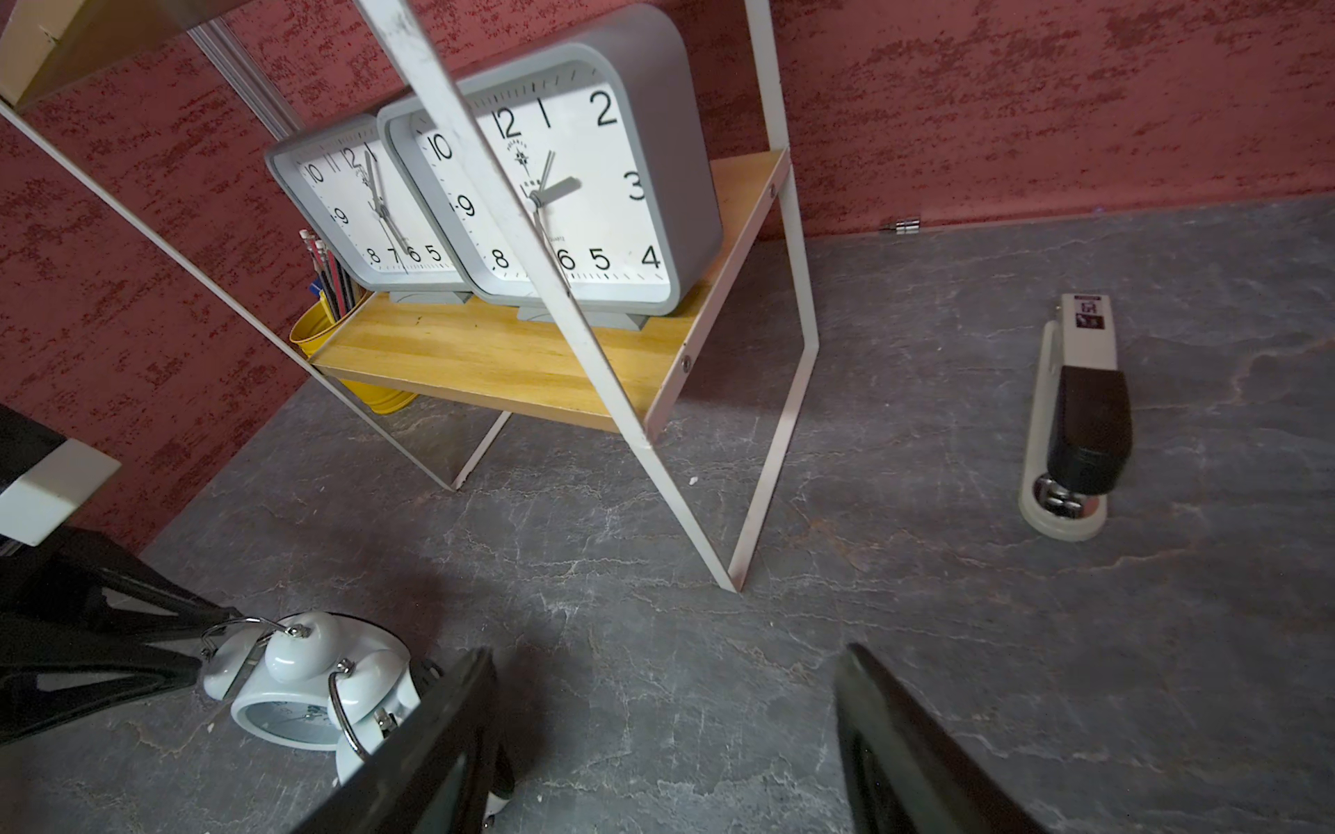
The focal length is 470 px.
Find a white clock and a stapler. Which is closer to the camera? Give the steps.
White clock: pixel (331, 166), depth ~ 28.8 cm
Stapler: pixel (1078, 450), depth ~ 22.2 cm
Compare the depths: 22.2 < 28.8
Answer: stapler
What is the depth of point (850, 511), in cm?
30.2
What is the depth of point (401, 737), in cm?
7.0
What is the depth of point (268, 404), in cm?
71.3
